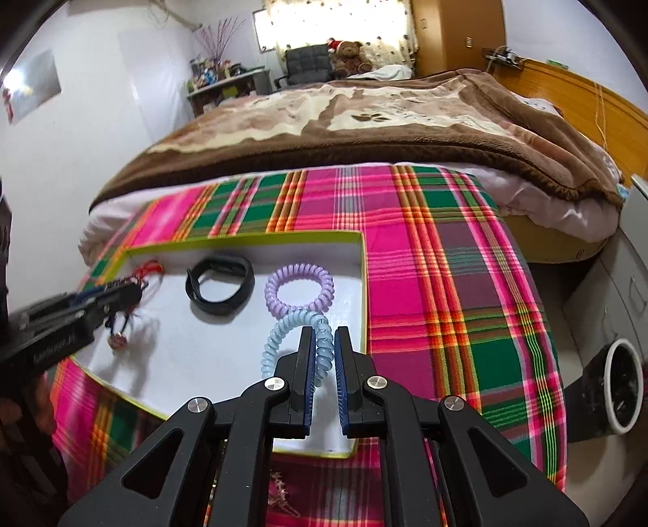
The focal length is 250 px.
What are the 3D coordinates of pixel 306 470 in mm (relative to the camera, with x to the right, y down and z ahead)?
(-9, 114, 110)

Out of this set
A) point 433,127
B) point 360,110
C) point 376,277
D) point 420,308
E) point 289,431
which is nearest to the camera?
point 289,431

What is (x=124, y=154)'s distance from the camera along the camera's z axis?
116.6 centimetres

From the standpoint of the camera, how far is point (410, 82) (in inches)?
47.69

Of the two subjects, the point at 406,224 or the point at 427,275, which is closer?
the point at 427,275

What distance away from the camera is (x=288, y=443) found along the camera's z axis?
0.396 feet

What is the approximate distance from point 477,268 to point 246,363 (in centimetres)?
19.6

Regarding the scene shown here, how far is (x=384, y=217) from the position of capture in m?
0.24

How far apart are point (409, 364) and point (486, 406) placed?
0.06 meters

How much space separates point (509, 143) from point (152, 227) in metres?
0.67

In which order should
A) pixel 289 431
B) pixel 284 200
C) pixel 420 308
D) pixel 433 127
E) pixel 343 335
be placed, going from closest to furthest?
pixel 289 431 → pixel 343 335 → pixel 420 308 → pixel 284 200 → pixel 433 127

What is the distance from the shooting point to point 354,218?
248 millimetres

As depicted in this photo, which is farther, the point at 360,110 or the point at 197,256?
the point at 360,110

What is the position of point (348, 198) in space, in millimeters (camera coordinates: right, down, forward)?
(29, -82, 271)

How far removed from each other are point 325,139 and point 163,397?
48.0 cm

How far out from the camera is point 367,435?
63 millimetres

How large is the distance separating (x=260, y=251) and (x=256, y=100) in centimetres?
162.2

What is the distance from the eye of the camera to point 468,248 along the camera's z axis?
7.73 inches

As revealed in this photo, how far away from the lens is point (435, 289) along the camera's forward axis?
17.6 cm

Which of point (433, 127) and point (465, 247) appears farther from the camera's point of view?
point (433, 127)

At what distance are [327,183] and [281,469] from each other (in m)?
0.29

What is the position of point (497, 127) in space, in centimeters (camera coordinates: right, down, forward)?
(62.8, -51.6, 61.3)

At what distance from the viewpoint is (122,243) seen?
30.4 centimetres
